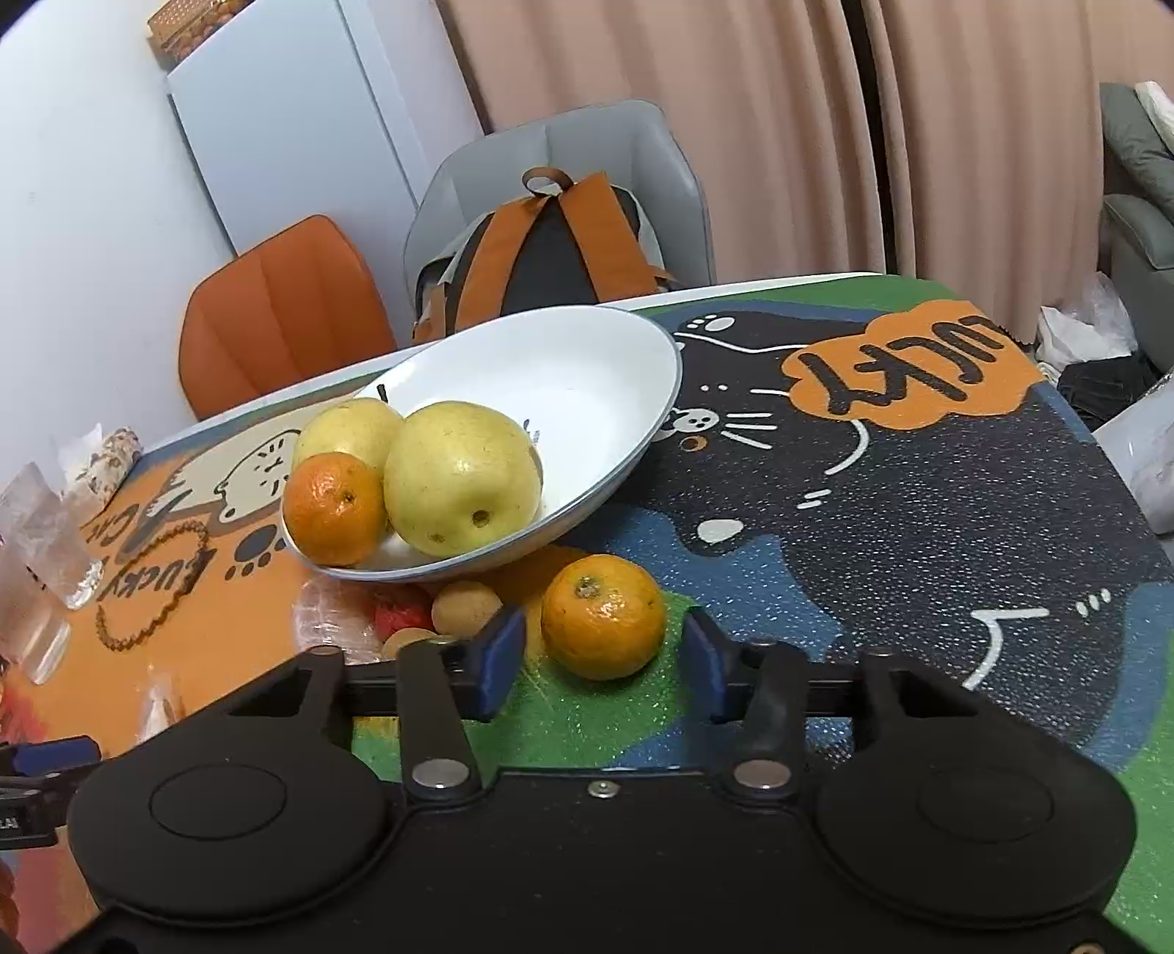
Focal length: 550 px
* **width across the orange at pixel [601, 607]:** 3.6cm
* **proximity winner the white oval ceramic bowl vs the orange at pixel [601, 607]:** The orange
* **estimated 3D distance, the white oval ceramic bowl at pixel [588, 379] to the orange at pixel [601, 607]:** 16.2cm
